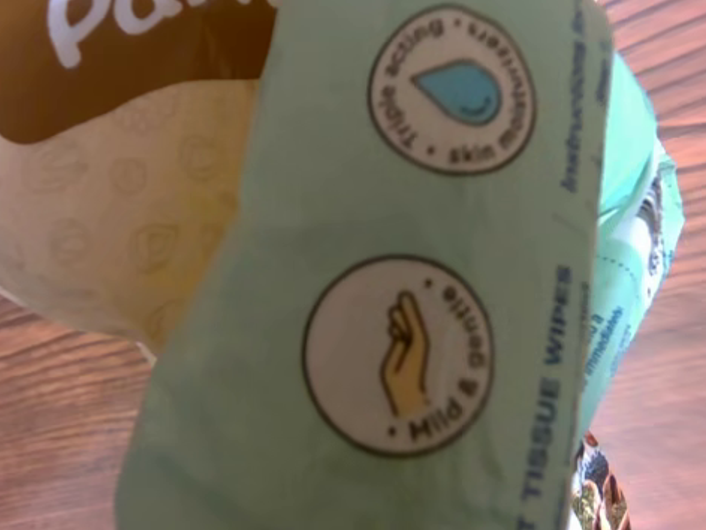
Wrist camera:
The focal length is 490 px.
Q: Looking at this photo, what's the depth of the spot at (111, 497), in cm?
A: 22.9
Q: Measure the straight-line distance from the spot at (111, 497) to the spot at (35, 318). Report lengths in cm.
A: 10.0
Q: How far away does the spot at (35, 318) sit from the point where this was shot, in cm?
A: 18.5
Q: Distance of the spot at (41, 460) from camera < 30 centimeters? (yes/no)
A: yes
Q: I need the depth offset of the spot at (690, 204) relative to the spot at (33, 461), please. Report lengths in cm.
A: -7.8
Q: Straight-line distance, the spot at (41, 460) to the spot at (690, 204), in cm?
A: 27.6
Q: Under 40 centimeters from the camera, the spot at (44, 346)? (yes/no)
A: yes
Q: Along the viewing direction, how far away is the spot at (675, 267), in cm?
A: 15.3
